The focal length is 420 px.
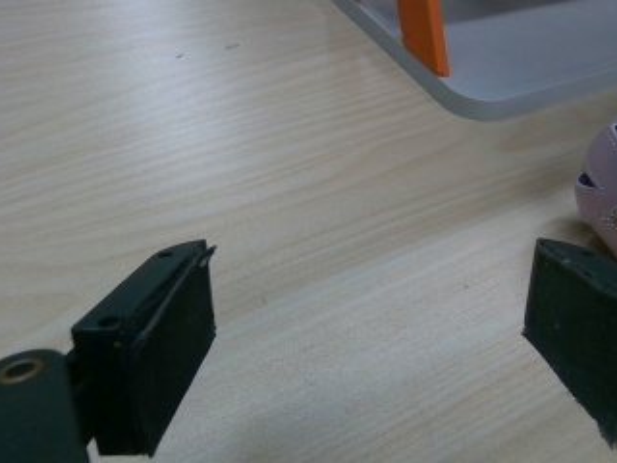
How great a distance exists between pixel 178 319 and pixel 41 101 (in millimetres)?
208

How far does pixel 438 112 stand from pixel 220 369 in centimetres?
17.4

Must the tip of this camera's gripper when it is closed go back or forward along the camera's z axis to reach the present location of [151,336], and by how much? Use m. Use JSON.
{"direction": "back", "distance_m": 0.043}

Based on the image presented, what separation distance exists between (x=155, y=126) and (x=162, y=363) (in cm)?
17.0

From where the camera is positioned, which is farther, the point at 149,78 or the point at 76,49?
the point at 76,49

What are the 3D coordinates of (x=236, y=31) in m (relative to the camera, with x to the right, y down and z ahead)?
(-0.048, -0.134, 0.284)

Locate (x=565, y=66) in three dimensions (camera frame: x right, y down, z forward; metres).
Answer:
(0.156, -0.100, 0.241)

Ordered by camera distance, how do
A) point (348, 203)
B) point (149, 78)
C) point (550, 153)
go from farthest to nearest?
1. point (149, 78)
2. point (550, 153)
3. point (348, 203)

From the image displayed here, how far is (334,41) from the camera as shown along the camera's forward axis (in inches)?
10.91

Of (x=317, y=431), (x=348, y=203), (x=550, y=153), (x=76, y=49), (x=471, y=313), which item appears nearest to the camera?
(x=317, y=431)

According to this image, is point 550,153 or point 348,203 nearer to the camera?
point 348,203

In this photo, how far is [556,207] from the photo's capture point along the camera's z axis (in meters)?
0.181

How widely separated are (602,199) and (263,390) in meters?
0.137

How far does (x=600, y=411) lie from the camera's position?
7.1 cm

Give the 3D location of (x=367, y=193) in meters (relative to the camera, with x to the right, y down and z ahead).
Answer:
(0.027, -0.017, 0.186)

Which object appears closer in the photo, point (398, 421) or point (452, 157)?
point (398, 421)

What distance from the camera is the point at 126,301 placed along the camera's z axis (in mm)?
72

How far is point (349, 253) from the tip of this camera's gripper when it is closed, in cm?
5.3

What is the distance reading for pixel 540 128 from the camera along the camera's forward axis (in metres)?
0.217

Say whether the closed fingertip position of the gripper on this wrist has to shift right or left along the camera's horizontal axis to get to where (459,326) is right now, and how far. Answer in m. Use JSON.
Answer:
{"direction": "right", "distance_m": 0.036}

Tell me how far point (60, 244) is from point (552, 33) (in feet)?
1.015

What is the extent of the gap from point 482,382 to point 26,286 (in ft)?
0.530

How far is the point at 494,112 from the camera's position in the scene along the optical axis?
0.718 feet

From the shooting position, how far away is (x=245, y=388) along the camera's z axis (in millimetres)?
132

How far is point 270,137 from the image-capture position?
0.211 meters

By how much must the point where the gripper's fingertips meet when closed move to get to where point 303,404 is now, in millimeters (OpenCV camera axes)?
(-19, 45, 16)

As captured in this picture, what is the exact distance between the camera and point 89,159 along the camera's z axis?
7.87 inches
